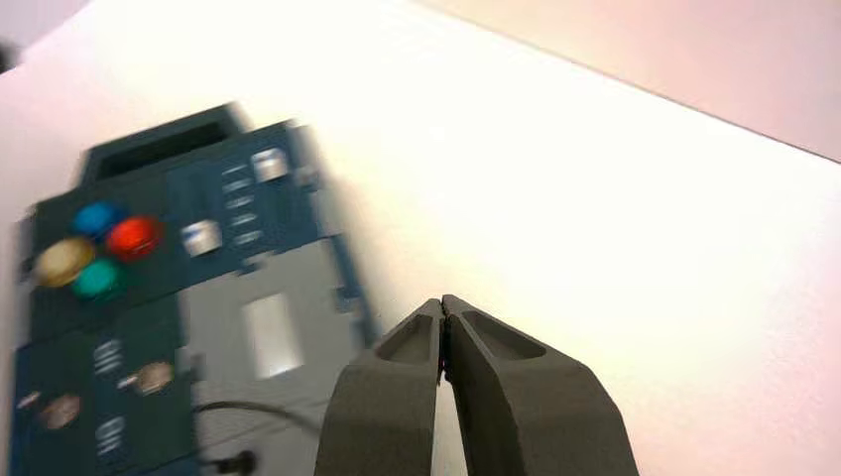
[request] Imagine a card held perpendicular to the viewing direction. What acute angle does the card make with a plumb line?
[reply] 66 deg.
